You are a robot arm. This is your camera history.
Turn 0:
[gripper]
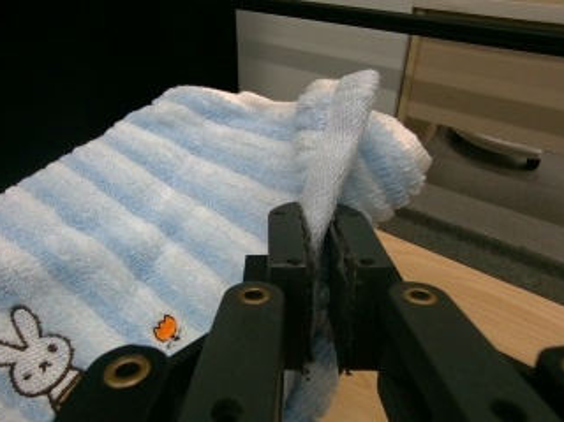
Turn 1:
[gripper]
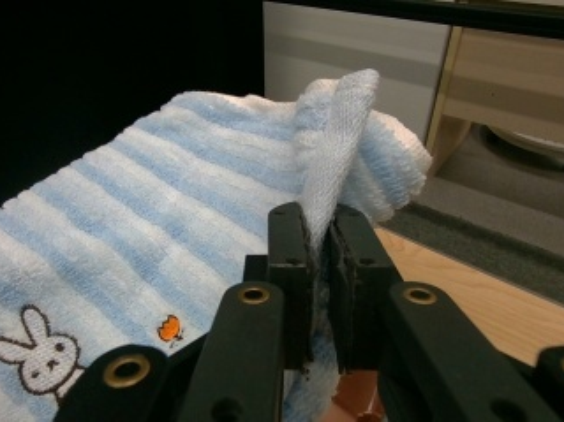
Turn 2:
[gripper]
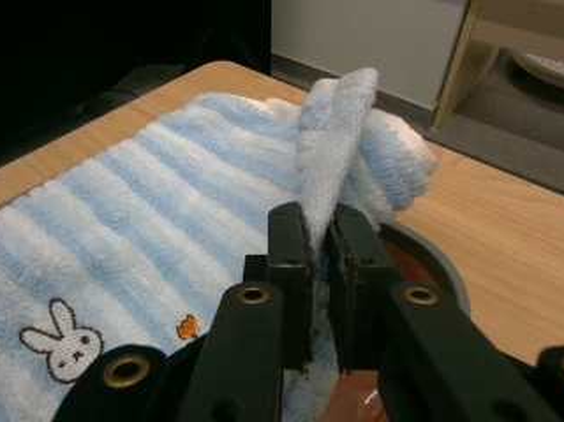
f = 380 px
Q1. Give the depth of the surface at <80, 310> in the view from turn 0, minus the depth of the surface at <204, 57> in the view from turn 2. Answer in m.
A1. -1.187

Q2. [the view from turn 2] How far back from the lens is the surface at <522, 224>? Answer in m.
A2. 0.286

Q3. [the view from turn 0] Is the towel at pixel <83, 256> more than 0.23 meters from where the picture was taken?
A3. No

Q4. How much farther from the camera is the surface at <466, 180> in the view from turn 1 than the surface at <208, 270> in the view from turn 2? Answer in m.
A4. 1.371

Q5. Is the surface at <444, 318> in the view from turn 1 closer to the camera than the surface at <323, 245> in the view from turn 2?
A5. Yes

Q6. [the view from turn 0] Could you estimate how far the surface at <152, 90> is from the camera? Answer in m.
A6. 1.266

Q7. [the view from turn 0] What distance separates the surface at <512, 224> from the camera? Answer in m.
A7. 1.368

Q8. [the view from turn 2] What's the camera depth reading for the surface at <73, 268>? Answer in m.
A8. 0.126

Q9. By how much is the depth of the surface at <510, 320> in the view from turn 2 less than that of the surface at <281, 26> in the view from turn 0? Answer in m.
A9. 1.172

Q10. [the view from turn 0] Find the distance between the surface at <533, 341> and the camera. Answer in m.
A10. 0.352

